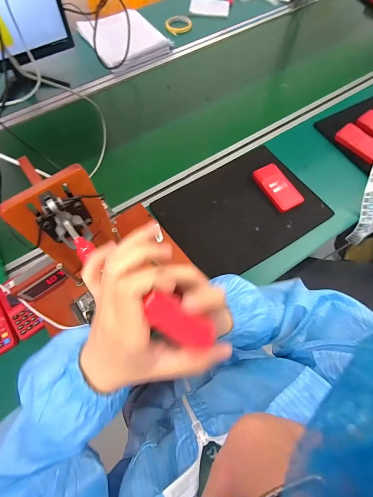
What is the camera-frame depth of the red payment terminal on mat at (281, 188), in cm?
61.8
